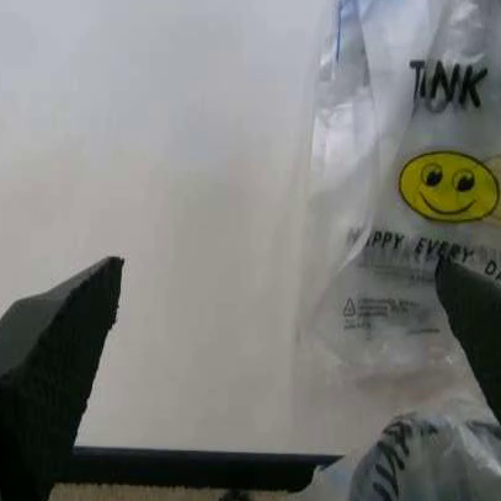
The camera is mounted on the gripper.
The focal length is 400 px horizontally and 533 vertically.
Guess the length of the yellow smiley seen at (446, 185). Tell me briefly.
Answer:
Around 0.103 meters long.
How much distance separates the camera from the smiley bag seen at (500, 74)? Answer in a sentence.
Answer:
The smiley bag seen at (500, 74) sits about 0.408 meters away.
